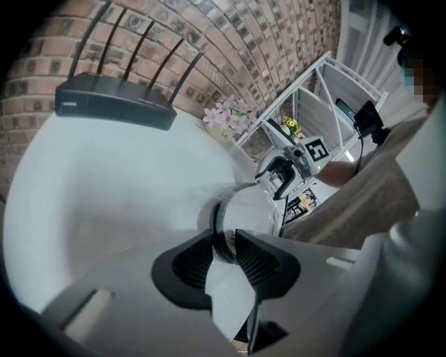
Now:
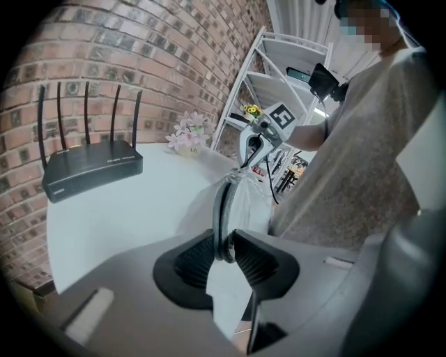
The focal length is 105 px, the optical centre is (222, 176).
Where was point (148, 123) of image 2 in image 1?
[191, 91]
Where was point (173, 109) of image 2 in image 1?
[220, 88]
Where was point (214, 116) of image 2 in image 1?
[253, 114]
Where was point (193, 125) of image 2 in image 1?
[236, 110]
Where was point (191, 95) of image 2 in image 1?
[241, 83]
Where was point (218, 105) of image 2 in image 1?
[260, 105]
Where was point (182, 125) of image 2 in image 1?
[224, 106]
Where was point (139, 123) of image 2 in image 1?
[183, 85]
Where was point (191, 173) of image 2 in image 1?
[217, 155]
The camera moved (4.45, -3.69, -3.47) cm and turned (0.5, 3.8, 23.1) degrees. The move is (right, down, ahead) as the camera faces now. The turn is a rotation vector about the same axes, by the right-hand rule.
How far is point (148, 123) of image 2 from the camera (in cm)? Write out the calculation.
Match in image 1: (191, 91)
Lens distortion: too large to triangulate
Depth ≈ 39.8 cm
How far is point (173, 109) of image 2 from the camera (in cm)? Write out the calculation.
Match in image 1: (220, 88)
Lens distortion: too large to triangulate
Depth ≈ 46.2 cm
